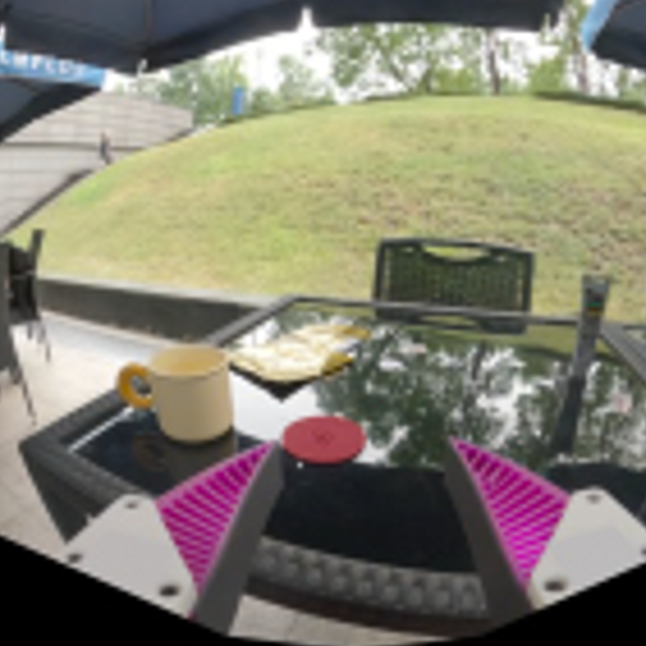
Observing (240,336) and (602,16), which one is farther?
(602,16)

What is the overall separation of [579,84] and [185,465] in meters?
5.710

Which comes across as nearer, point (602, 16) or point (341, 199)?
point (602, 16)

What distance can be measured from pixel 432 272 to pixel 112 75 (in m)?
2.645

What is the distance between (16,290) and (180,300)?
123.0 cm

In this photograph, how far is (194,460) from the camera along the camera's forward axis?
1.205ft

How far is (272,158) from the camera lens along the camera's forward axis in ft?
15.594

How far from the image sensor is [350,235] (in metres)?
3.617

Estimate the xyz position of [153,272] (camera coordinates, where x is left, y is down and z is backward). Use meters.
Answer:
(1.768, -0.491, -3.886)

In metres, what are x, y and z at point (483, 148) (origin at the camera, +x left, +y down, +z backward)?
(-1.822, -1.977, -4.020)

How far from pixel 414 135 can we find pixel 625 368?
4595mm

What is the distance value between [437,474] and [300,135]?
5.346 m

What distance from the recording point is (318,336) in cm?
71.4

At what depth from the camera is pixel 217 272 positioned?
3694 millimetres

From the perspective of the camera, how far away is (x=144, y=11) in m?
1.609

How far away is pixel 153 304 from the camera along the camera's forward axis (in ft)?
9.406

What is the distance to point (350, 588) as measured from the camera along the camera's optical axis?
22.2 cm

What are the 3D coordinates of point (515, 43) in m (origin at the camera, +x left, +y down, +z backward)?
(-2.462, -3.607, -3.814)

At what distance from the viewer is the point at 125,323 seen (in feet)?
9.898

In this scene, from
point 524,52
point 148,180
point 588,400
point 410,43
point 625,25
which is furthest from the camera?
point 148,180

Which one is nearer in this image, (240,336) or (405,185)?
(240,336)

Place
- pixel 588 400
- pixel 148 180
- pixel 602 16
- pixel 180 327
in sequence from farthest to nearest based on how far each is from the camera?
pixel 148 180 → pixel 180 327 → pixel 602 16 → pixel 588 400

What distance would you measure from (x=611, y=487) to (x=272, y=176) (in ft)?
15.409
